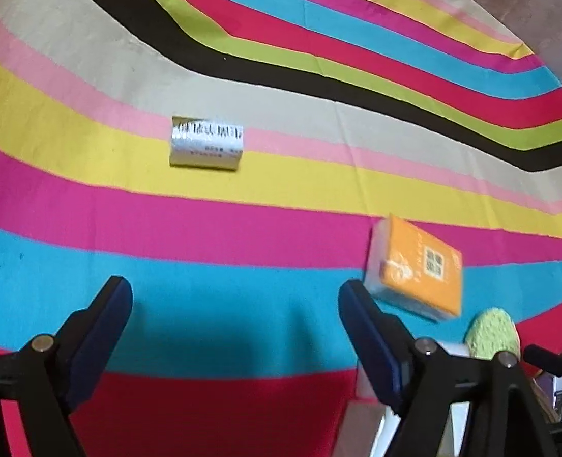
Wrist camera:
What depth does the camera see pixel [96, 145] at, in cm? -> Around 16.7 centimetres
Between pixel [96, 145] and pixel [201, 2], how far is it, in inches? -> Around 8.3 inches
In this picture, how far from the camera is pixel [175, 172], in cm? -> Around 18.8 centimetres
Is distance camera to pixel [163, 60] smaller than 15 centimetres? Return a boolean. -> False
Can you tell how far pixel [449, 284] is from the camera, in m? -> Around 0.190 metres
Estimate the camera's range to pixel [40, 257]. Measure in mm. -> Around 131 millimetres
